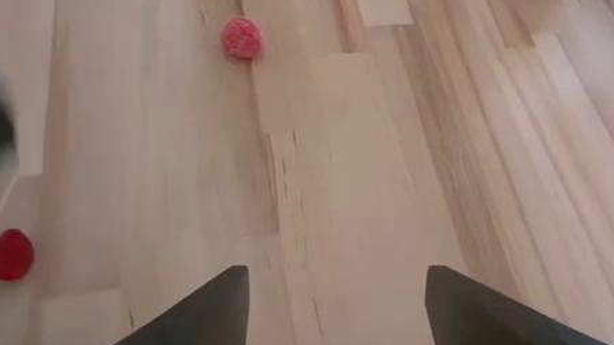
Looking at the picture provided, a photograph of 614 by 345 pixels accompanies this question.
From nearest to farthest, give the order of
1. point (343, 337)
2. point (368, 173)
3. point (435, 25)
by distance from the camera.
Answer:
point (343, 337) → point (368, 173) → point (435, 25)

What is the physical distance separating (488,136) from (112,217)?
259mm

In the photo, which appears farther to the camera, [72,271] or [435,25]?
[435,25]

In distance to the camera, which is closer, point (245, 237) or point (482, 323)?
point (482, 323)

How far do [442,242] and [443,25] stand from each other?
190 millimetres

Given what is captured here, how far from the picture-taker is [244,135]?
303mm

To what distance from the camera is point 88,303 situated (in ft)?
0.790

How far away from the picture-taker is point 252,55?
330 millimetres

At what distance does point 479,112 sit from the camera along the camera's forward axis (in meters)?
0.333

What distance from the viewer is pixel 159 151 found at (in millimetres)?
290

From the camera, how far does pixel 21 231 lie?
0.823 ft

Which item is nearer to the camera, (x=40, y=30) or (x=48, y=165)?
(x=48, y=165)

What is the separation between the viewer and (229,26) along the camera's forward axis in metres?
0.322

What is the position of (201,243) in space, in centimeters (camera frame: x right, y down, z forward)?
(-6.3, 4.3, 26.3)

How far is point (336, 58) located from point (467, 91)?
10.2 cm

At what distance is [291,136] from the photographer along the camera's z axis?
12.05 inches

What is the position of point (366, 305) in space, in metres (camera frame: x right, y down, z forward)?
(0.035, 0.078, 0.255)

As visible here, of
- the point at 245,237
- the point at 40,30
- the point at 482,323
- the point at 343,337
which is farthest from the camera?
the point at 40,30

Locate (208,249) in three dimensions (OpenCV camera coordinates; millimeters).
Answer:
(-58, 46, 262)

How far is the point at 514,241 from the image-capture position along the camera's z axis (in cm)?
28.5

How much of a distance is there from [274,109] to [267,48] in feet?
0.182

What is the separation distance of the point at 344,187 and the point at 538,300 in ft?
0.451

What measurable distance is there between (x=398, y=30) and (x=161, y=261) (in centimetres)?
25.2
